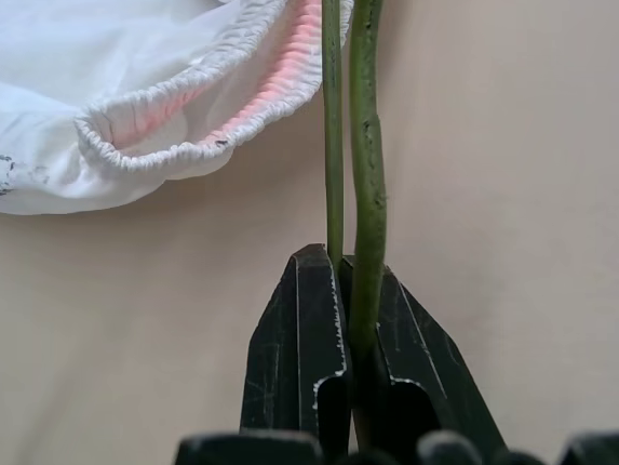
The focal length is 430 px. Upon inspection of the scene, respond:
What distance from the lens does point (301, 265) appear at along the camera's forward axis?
0.075 m

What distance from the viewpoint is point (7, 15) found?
170 mm

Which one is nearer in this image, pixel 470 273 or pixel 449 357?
pixel 449 357

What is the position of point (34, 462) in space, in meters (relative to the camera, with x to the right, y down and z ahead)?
(-0.093, 0.078, 0.141)

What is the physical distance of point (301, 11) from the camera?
0.133m

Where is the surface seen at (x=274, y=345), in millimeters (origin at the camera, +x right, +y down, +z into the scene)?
(-5, 16, 62)

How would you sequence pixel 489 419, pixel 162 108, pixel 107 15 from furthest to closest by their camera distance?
pixel 107 15 > pixel 162 108 > pixel 489 419

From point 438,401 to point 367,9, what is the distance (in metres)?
0.055

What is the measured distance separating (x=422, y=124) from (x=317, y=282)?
0.116m

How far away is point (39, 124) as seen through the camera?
13.7 centimetres

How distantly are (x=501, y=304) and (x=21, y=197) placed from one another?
16.4 cm

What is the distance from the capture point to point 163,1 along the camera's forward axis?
0.165 meters

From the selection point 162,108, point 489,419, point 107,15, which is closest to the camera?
point 489,419

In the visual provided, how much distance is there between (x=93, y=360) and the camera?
0.146 metres

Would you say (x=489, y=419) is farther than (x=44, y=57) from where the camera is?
No

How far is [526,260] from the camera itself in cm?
15.4

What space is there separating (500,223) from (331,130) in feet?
0.288

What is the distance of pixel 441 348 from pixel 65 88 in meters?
0.158

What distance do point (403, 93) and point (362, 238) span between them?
12.2 cm

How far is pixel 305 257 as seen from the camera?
0.256 feet

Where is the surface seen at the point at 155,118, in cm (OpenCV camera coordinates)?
(-4.3, -3.2, 11.9)

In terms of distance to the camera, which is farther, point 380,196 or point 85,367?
point 85,367

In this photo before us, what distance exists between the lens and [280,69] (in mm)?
129
